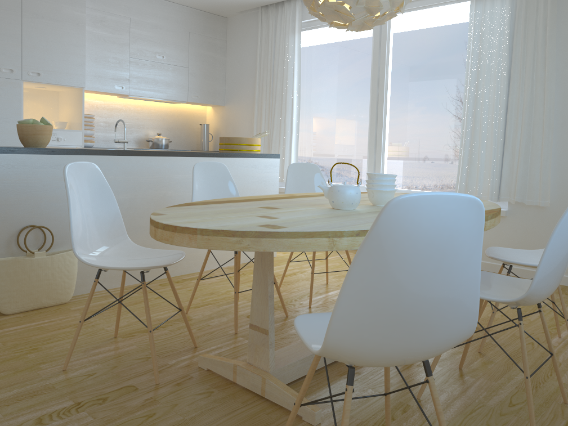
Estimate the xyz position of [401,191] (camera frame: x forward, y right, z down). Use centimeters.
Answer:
(495, 117, -22)

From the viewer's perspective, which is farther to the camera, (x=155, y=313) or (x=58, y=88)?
(x=58, y=88)

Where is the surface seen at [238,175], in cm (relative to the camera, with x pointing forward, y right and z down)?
(419, -38, -32)

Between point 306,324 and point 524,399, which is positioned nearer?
point 306,324

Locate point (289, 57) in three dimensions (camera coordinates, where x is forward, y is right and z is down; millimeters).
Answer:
(5615, 58, -1781)

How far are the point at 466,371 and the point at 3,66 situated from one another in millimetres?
4423

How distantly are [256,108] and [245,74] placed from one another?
542mm

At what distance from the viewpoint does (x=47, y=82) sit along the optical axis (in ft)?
15.3

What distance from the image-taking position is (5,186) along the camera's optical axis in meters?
2.88

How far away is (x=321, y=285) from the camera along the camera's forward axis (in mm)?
3710

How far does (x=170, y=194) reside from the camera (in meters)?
3.71

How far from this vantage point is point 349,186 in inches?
86.6

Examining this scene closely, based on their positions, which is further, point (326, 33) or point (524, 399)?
point (326, 33)

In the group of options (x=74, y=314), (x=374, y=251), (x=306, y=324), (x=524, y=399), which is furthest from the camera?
(x=74, y=314)

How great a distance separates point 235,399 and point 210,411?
127 mm

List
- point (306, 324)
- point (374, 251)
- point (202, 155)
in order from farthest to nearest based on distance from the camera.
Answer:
point (202, 155)
point (306, 324)
point (374, 251)

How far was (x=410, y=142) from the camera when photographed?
191 inches

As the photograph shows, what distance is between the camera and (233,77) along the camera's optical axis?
6391 mm

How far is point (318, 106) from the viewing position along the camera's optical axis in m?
5.60

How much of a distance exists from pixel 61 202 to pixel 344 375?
204 centimetres

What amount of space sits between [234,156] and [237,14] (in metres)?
2.97

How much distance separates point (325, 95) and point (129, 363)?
3.97 meters

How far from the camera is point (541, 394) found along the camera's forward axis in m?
2.13
